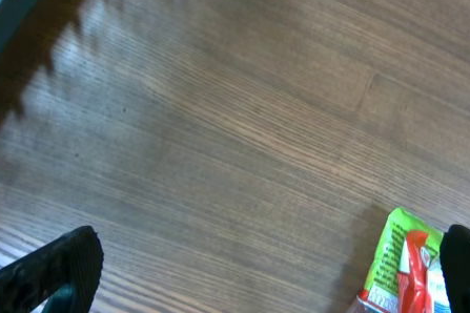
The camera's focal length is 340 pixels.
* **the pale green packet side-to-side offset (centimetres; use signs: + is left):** -7.9
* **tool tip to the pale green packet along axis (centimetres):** 10.0
